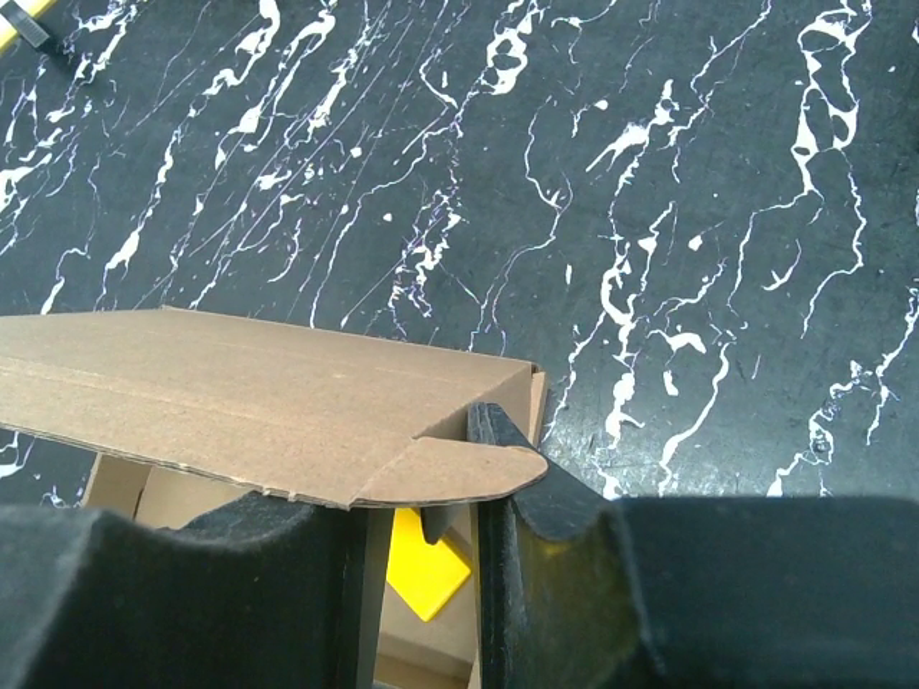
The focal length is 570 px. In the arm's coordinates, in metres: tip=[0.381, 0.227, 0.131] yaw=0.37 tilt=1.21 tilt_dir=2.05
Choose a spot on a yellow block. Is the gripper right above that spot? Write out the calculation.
Yellow block: at (425, 574)
Where the gripper would land: (429, 413)
Offset right in the image ≈ -0.033 m
Offset up in the image ≈ -0.046 m
Image right, in the arm's axes = (cos(yaw), sin(yaw)) = (cos(0.37), sin(0.37)) = (0.932, 0.362)
Image up, in the arm's axes = (-sin(yaw), cos(yaw)) = (-0.362, 0.932)
Move = offset right · image right + offset up · image up = -0.033 · (0.932, 0.362) + (-0.046) · (-0.362, 0.932) = (-0.014, -0.055) m
New position = tip + move = (0.381, 0.227) + (-0.014, -0.055) = (0.367, 0.172) m
Length of the move = √((-0.014)² + (-0.055)²) = 0.057 m
Lined up (within 0.02 m)? 0.057 ≥ 0.02, so no
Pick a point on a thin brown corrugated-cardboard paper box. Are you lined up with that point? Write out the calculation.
Thin brown corrugated-cardboard paper box: at (198, 408)
Where the gripper would land: (429, 413)
Offset right in the image ≈ -0.034 m
Offset up in the image ≈ -0.006 m
Image right, in the arm's axes = (cos(yaw), sin(yaw)) = (cos(0.37), sin(0.37)) = (0.932, 0.362)
Image up, in the arm's axes = (-sin(yaw), cos(yaw)) = (-0.362, 0.932)
Move = offset right · image right + offset up · image up = -0.034 · (0.932, 0.362) + (-0.006) · (-0.362, 0.932) = (-0.030, -0.018) m
New position = tip + move = (0.381, 0.227) + (-0.030, -0.018) = (0.351, 0.209) m
Length of the move = √((-0.030)² + (-0.018)²) = 0.035 m
Lined up (within 0.02 m)? 0.035 ≥ 0.02, so no
